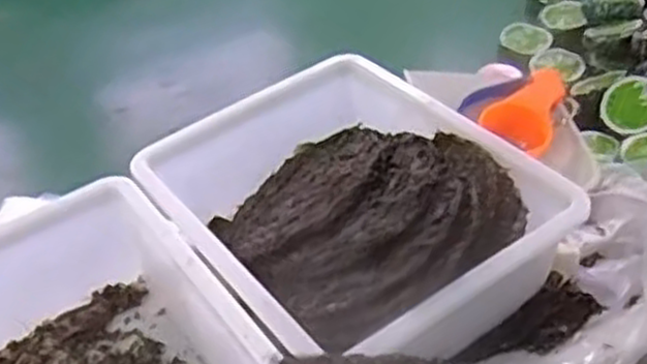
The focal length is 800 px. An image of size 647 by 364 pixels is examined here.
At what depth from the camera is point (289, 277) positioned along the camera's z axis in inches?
27.41

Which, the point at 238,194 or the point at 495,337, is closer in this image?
the point at 495,337

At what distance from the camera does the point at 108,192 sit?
784 mm

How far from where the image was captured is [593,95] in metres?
2.418

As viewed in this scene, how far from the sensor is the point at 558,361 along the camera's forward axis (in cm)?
70.0

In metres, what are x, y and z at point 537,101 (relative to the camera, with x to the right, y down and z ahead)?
(0.247, -0.092, 0.917)

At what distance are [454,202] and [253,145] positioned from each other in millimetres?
290

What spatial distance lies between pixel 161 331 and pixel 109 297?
74 millimetres

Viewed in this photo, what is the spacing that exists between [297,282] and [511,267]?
0.181 m

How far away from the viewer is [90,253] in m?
0.838

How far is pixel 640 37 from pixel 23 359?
2158mm

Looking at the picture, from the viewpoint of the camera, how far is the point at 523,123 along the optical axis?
899 mm

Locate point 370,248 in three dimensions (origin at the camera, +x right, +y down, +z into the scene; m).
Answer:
(0.039, 0.055, 0.664)

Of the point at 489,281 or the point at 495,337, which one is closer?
the point at 489,281

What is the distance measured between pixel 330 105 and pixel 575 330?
0.370 metres

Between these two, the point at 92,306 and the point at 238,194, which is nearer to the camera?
the point at 92,306

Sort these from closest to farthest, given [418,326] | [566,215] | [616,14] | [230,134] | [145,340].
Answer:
[418,326]
[566,215]
[145,340]
[230,134]
[616,14]

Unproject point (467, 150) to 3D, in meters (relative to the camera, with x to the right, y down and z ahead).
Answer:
(0.138, -0.030, 0.763)

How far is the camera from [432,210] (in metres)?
0.668

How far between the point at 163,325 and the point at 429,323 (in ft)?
0.953

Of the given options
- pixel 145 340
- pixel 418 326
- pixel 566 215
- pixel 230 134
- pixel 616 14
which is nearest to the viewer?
pixel 418 326

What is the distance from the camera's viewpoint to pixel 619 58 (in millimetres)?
2443

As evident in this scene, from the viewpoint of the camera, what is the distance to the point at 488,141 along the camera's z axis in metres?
0.761
